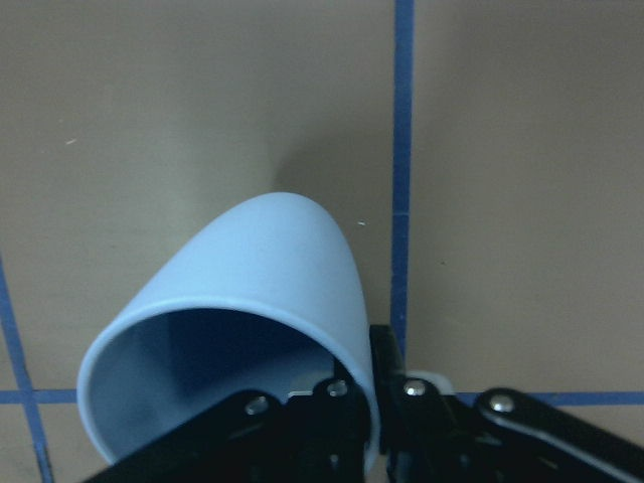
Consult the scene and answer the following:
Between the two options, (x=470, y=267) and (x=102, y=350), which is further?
(x=470, y=267)

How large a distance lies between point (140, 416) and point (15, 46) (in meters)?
0.185

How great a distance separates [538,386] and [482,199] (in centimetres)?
11.9

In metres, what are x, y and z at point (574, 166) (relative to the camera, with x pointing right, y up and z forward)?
(0.119, 0.036, 0.229)

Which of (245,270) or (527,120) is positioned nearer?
(245,270)

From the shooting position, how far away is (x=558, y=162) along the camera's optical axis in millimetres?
229

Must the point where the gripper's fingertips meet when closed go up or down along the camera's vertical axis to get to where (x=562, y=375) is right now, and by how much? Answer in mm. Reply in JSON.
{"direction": "down", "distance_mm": 39}

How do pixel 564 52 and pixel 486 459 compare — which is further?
pixel 564 52

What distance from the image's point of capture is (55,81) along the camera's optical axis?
8.91 inches

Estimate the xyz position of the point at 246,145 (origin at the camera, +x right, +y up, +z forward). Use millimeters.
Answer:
(-41, 47, 232)

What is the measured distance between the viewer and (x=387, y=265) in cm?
25.0

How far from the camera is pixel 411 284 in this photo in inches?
9.95

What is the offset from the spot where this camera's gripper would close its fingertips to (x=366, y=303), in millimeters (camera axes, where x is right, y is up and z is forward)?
(8, 4, 98)

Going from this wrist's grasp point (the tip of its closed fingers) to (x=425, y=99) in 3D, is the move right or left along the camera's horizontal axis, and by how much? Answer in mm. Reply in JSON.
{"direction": "right", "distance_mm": 34}

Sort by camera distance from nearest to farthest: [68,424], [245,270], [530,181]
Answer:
[245,270], [530,181], [68,424]

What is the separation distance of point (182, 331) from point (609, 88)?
221 millimetres

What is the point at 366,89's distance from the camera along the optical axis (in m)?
0.221

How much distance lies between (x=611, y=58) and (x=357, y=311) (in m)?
0.176

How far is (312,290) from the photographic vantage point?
0.437 ft

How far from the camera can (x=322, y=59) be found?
0.715 feet

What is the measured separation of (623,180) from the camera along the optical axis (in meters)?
0.230

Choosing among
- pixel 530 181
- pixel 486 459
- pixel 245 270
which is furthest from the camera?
pixel 530 181

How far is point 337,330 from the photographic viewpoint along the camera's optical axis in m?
0.127

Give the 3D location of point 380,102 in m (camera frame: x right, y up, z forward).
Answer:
(0.024, 0.065, 0.223)

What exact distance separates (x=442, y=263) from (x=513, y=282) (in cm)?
4.0

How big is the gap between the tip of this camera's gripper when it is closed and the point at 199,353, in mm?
71

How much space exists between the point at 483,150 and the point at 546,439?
0.157 meters
